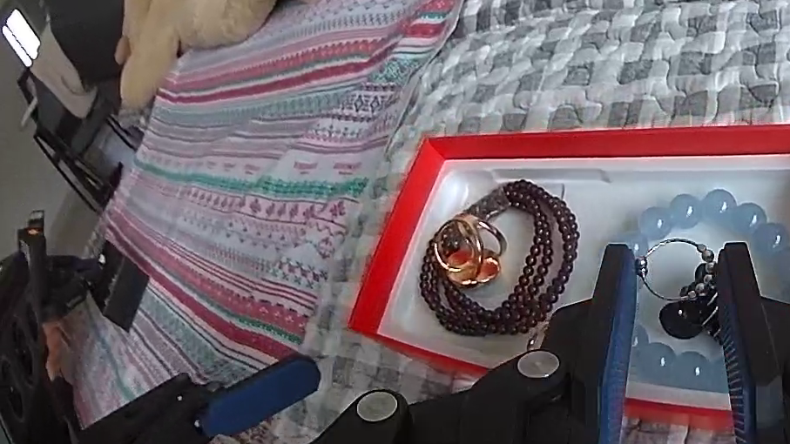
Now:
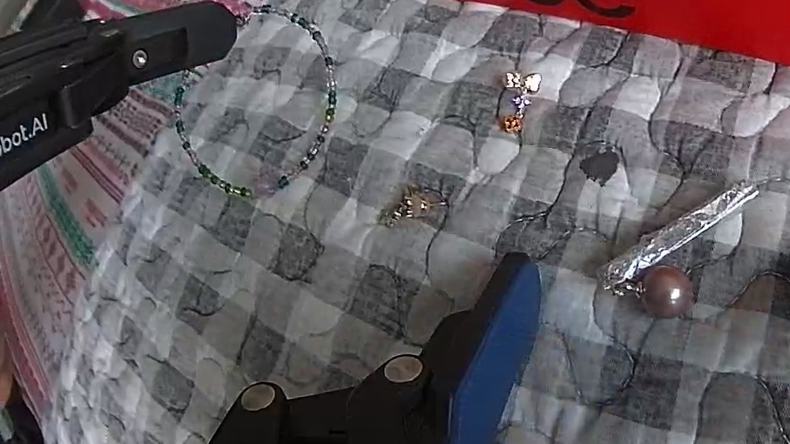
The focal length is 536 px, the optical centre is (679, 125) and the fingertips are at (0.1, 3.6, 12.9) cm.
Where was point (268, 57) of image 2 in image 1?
[327, 418]
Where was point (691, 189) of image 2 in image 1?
out of view
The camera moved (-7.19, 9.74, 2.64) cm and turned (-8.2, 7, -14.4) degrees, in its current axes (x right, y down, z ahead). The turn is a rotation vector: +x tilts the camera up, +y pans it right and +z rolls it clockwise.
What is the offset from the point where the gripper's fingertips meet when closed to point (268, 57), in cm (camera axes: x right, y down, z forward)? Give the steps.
Match in image 1: (327, 418)
Lens distortion: too large to triangulate
Depth by eye ≈ 16.6 cm
Right of the camera ≈ -16.4 cm
Down from the camera ≈ -2.7 cm
Offset = (right, down, depth) - fingertips = (-16.4, -2.7, 16.6) - (0.1, 3.6, 12.9) = (-16.5, -6.3, 3.7) cm
Between the fingers? no
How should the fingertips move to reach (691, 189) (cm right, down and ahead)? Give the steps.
Match in image 1: out of view, so can't triangulate
Depth by eye ≈ 13.5 cm
Right of the camera = (x - centre x) · depth / focal length = (691 - 679) · 13.5 / 536 = 0.3 cm
Down from the camera = (y - centre y) · depth / focal length = (189 - 125) · 13.5 / 536 = 1.6 cm
Offset = (right, down, depth) - fingertips = (0.3, 1.6, 13.5) - (0.1, 3.6, 12.9) = (0.2, -2.0, 0.6) cm
Between the fingers? no
